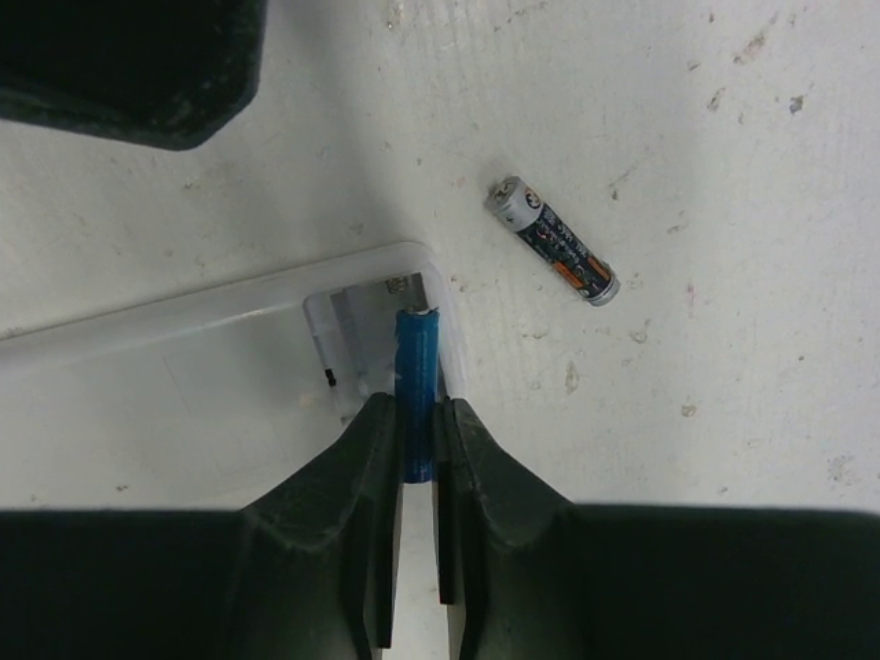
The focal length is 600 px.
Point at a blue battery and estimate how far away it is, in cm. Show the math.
Location: (414, 388)
Opposite edges: (414, 482), (417, 312)
Apparent size = sqrt((417 - 414)^2 + (482 - 312)^2) = 170 px
Actual size: about 4.1 cm
Distance = focal length * actual size / apparent size = 600 * 4.1 / 170 = 14.5 cm
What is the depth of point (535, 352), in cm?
17.3
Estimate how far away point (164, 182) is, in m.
0.136
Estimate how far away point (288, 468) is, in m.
0.159
